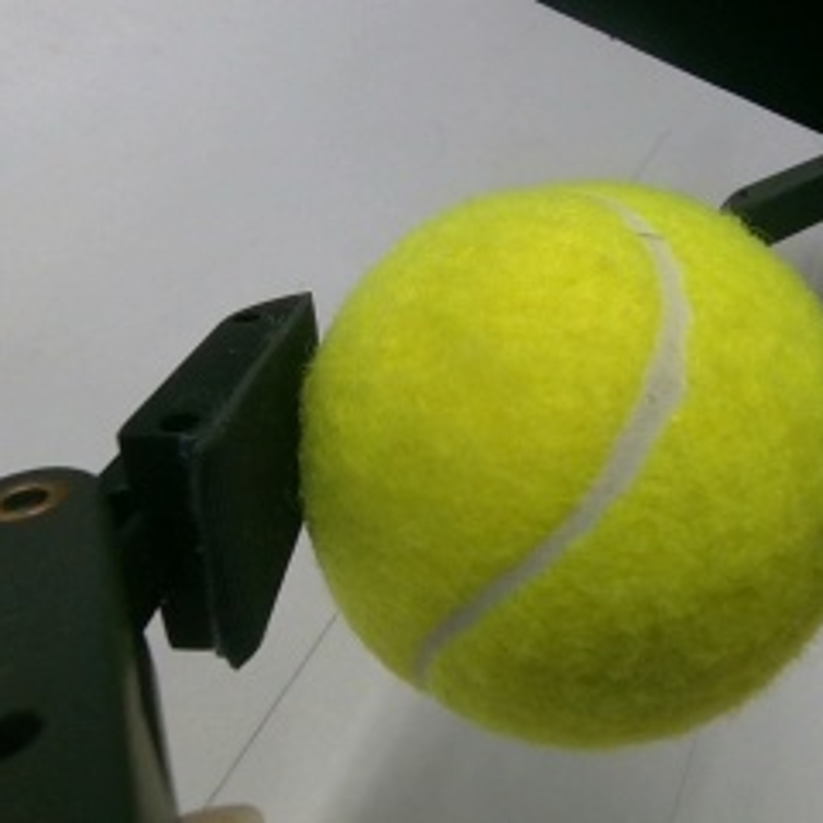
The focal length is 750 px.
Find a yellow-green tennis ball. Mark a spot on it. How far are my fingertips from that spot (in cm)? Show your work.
Where the fingertips would meet: pixel (553, 379), depth ~ 10.8 cm
Yellow-green tennis ball: pixel (584, 450), depth ~ 7.1 cm
Ahead = object depth - fingertip depth = 7.1 - 10.8 = -3.7 cm
Right of the fingertips ~ 0.1 cm
Down from the fingertips ~ 0.8 cm
Total distance = sqrt(ahead**2 + right**2 + down**2) = sqrt((-3.7)**2 + 0.1**2 + 0.8**2) = 3.8 cm
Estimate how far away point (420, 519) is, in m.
0.08
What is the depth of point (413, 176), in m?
0.28
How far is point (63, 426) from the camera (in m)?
0.19
